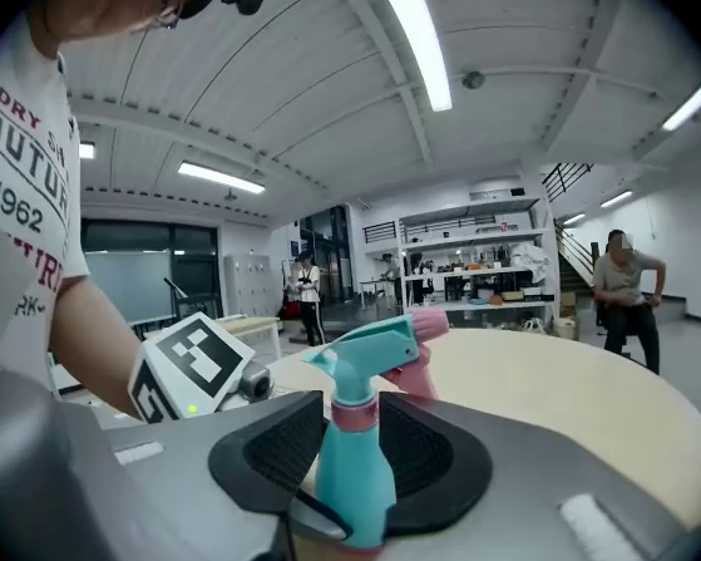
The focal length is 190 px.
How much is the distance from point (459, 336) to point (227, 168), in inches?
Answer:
123.2 inches
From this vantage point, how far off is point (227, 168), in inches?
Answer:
84.2 inches
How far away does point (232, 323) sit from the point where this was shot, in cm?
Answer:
145.5 centimetres
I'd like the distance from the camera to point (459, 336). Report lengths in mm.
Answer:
626 millimetres
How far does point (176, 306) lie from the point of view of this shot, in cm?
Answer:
261.1 centimetres
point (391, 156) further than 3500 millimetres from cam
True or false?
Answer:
False
